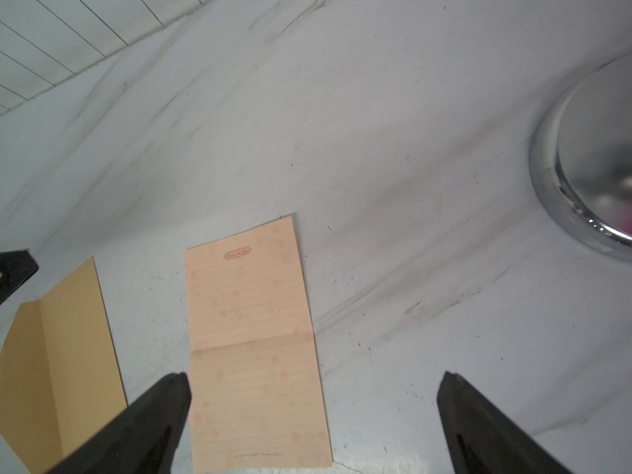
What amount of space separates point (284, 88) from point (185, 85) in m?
0.162

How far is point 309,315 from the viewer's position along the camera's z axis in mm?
256

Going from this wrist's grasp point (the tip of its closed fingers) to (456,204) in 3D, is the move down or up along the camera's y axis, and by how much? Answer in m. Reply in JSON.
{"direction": "up", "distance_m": 0.077}

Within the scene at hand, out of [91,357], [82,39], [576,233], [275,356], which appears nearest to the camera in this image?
[576,233]

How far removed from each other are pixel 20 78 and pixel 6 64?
0.023 m

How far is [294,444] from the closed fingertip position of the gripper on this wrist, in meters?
0.186

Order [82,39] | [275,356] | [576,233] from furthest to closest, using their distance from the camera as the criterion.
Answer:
[82,39] → [275,356] → [576,233]

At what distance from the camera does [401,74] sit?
0.915 feet

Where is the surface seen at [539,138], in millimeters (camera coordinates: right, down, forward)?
(185, -76, 220)

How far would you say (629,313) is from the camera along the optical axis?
186 mm

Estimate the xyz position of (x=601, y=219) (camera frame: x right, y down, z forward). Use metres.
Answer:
(0.197, -0.012, 0.184)

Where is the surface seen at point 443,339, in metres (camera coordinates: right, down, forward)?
(0.104, 0.078, 0.217)

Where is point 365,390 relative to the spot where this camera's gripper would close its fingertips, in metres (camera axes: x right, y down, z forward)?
(0.042, 0.071, 0.132)

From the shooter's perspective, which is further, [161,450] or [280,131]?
[280,131]

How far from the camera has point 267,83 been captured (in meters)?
0.334

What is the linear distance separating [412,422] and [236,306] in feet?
0.620

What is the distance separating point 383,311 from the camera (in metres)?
0.236

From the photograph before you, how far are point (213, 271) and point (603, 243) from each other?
1.119 feet

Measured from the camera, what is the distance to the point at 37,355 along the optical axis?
0.347 metres

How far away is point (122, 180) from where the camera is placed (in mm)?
382

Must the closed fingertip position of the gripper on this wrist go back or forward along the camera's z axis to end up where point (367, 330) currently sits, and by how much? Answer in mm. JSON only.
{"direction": "forward", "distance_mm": 142}

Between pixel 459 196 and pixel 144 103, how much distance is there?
44.8 cm

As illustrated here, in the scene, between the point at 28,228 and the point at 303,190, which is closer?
the point at 303,190

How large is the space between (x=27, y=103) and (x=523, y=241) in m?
0.820

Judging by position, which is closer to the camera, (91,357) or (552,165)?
(552,165)

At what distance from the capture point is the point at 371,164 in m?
0.269

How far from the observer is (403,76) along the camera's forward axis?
0.912ft
